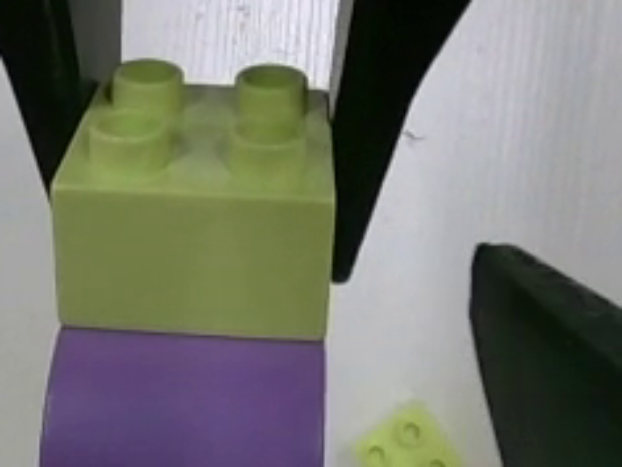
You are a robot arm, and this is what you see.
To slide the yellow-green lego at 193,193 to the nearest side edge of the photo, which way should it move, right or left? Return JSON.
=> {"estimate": "left"}
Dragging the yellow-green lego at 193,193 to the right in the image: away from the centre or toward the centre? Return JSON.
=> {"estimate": "toward the centre"}
